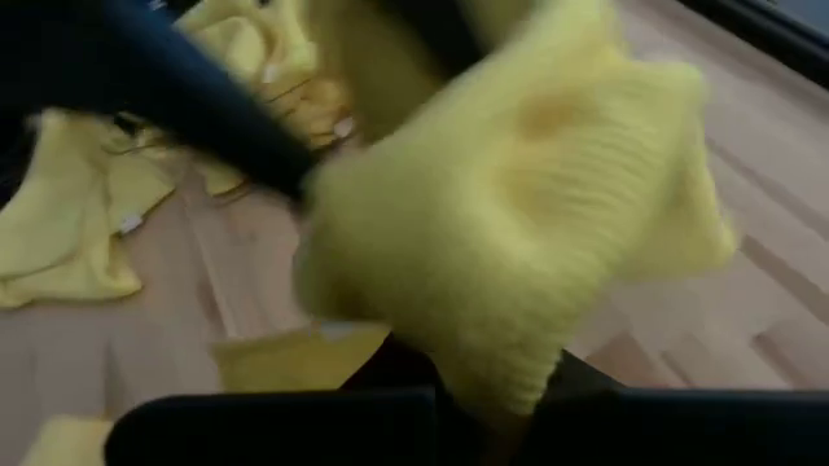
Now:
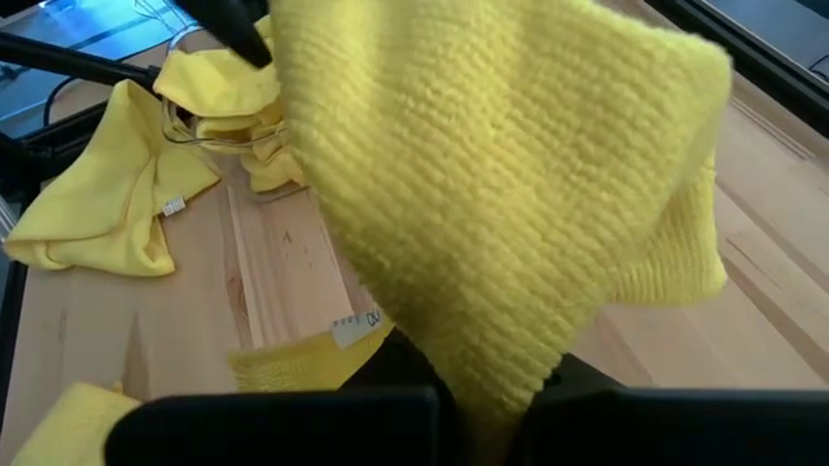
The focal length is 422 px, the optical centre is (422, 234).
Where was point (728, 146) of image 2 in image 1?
hidden
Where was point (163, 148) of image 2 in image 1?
[110, 165]
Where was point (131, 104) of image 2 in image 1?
[68, 127]
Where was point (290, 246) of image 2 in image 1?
[256, 244]
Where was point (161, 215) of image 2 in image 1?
[118, 234]
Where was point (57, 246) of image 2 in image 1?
[14, 283]
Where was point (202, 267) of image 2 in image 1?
[169, 280]
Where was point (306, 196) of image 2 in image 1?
[265, 193]
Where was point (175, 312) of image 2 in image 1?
[148, 329]
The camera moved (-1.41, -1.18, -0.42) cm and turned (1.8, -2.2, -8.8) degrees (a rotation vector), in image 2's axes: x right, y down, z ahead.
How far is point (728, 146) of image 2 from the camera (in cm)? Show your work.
Same point in image 1: hidden, so can't triangulate
Estimated depth ≈ 35.2 cm
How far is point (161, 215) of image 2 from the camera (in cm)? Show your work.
Same point in image 1: (118, 234)
Lens distortion: small
Corrected for the turn = (118, 234) rotated by (-1.8, 2.2, 8.8) degrees = (145, 203)
Shift in x = 145 - 161 = -16 px
Pixels from centre = 145 - 422 = -277 px
Depth = (focal length * move right - pixels from centre * move ahead) / shift = (422 * (-1.41) - (-277) * (-0.42)) / (-16) = (-595.02 - 116.34) / (-16) = -711.36 / (-16) = 44.5 cm
